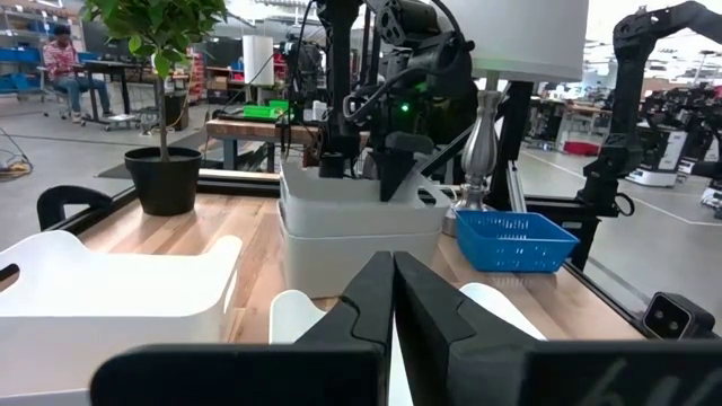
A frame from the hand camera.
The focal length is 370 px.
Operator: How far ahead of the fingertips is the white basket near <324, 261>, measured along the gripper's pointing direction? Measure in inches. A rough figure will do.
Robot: 11 inches.
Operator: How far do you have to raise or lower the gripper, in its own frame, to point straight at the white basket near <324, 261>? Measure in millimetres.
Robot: Down: 146 millimetres.
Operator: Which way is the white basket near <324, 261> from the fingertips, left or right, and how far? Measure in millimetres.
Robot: Left: 56 millimetres.
